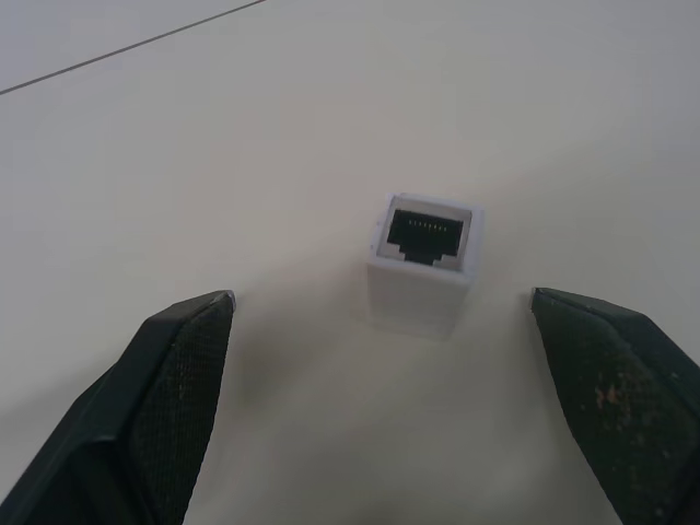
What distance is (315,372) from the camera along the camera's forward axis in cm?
10.1

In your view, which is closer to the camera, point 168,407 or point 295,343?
point 168,407

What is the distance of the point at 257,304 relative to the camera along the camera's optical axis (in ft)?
0.358

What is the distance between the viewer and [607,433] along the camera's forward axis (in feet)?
0.230

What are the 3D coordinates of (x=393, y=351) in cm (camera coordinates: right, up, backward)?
(1.0, -2.1, -10.4)

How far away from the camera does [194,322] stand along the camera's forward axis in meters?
0.077

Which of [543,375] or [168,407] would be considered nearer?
[168,407]

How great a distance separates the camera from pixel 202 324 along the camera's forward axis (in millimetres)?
81

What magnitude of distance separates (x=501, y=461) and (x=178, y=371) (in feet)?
0.223

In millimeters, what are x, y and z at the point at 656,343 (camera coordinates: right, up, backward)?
(47, -12, -66)

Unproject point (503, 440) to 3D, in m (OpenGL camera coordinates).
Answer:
(0.033, -0.038, -0.093)

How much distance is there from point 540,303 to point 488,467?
0.037m

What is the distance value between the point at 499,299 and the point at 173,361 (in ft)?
0.251

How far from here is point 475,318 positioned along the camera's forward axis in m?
0.107

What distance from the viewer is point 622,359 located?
0.067m

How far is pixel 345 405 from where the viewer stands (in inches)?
3.81

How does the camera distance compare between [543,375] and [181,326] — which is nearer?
[181,326]

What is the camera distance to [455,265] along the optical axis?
0.286ft

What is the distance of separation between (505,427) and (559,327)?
1.00 inches

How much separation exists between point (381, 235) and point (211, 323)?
0.126ft
